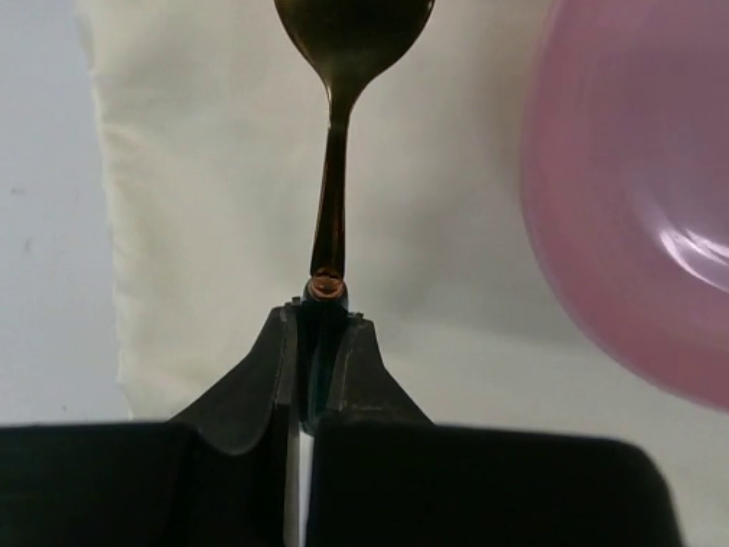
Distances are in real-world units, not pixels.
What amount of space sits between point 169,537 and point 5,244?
246mm

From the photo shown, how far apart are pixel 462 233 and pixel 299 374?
10.8cm

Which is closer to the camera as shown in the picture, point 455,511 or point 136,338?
point 455,511

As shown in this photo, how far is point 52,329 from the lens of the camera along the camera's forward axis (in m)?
0.260

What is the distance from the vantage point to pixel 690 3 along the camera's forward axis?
0.495 feet

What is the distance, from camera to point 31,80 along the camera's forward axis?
0.196m

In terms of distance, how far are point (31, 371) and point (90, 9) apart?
0.186m

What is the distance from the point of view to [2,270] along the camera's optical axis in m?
0.246

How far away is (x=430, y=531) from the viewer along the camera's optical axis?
0.100 feet

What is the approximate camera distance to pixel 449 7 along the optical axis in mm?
162

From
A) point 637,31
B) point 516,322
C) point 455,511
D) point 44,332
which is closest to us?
point 455,511

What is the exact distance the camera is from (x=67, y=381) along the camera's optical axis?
0.278 m

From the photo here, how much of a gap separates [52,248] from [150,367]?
65mm

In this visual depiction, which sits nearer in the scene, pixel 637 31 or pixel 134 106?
pixel 637 31

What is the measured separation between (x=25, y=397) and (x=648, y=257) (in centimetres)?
29.9

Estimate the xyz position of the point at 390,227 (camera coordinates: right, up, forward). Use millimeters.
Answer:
(9, 16, 201)

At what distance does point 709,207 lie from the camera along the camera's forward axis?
17.8 centimetres

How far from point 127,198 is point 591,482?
0.700 feet

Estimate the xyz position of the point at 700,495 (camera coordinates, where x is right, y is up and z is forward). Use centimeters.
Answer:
(14.0, -9.3, 24.1)

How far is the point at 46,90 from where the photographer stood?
198 mm

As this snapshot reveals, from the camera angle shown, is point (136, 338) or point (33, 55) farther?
point (136, 338)

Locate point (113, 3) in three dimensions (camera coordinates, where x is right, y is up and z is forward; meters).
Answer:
(-0.081, 0.087, 0.177)

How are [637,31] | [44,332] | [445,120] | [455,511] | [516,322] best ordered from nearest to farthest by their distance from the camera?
[455,511] < [637,31] < [445,120] < [516,322] < [44,332]
